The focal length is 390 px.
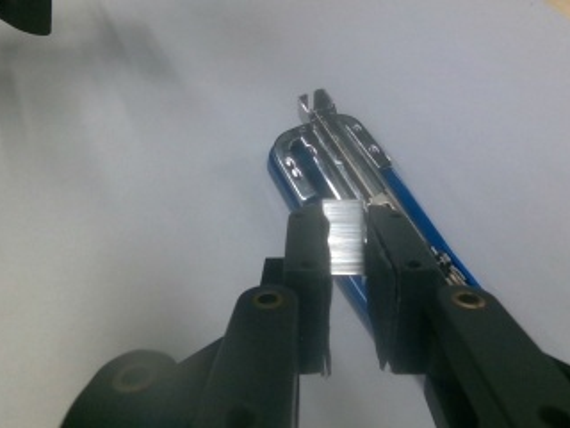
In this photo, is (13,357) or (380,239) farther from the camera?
(13,357)

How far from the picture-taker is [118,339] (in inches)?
6.99

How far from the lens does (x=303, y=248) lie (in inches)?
3.31

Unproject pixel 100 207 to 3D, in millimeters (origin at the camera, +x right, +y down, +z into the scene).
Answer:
(-100, -3, 218)

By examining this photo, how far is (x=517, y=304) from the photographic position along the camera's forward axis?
0.169 metres

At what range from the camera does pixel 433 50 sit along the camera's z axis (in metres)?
0.268

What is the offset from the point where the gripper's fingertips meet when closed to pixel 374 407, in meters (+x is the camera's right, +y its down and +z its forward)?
(0.020, 0.071, 0.041)

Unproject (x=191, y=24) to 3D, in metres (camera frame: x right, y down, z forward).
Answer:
(-0.073, -0.149, 0.307)

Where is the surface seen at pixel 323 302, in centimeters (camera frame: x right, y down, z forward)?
(0.8, 1.8, 7.7)

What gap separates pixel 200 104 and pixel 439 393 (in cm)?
23.2

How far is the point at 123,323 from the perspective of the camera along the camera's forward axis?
0.181 meters

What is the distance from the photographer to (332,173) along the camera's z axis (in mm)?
186

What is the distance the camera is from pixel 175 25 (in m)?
0.307

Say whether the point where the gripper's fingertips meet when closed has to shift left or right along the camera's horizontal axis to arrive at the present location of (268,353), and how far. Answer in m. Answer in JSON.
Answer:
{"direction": "left", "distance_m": 0.018}

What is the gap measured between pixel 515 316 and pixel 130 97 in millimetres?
260

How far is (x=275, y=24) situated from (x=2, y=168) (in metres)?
0.208

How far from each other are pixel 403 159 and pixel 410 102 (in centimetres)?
4.8

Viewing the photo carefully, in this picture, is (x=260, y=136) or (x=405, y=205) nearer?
(x=405, y=205)

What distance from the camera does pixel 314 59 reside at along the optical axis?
10.70 inches

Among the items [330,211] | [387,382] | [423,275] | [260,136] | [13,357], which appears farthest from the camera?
[260,136]

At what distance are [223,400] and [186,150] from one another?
0.665ft

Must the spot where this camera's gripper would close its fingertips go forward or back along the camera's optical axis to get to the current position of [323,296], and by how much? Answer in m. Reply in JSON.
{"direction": "back", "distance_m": 0.034}

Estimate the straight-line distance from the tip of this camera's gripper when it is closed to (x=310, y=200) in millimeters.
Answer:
81

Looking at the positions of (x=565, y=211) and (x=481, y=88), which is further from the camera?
(x=481, y=88)

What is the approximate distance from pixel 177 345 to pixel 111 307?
0.126 feet

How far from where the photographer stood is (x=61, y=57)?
29.5cm

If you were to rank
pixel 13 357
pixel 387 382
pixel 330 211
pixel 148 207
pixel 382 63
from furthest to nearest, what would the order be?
pixel 382 63
pixel 148 207
pixel 13 357
pixel 387 382
pixel 330 211
